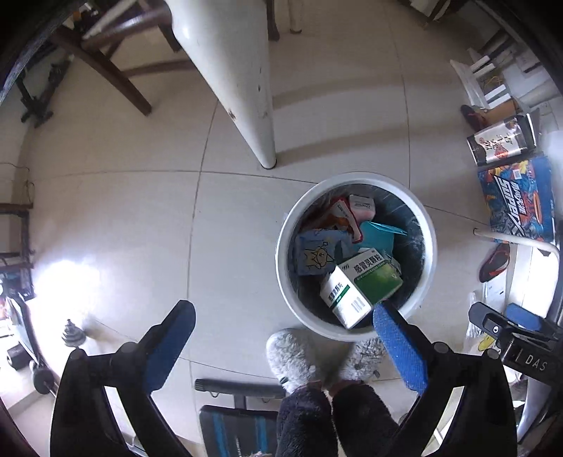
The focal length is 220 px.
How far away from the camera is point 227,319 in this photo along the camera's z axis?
557mm

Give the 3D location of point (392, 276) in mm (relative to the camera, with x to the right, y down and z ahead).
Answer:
(160, 55, 281)

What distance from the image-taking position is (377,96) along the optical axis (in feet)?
1.67

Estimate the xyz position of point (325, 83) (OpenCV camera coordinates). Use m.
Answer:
(0.130, -0.466, 0.513)

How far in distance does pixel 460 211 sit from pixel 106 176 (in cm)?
121.2

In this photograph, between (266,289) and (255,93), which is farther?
(266,289)

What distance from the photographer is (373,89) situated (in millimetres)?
507

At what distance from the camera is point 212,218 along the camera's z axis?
544 millimetres

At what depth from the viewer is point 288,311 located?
0.55 m

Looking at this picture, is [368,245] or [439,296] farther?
[439,296]

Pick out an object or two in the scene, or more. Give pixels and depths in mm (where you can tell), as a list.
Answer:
- white table leg (239, 80): 151 mm
- blue cartoon wrapper (315, 252)
- round white trash bin (430, 245): 269 mm
- teal box (378, 233): 337 mm

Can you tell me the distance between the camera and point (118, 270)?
564 mm

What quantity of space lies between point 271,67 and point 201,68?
1.806 feet

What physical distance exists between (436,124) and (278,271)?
71.0 centimetres

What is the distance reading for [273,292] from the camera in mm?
549

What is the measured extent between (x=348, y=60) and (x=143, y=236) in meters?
0.87

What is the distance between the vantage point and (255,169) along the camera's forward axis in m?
0.53

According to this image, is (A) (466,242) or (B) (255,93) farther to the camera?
(A) (466,242)
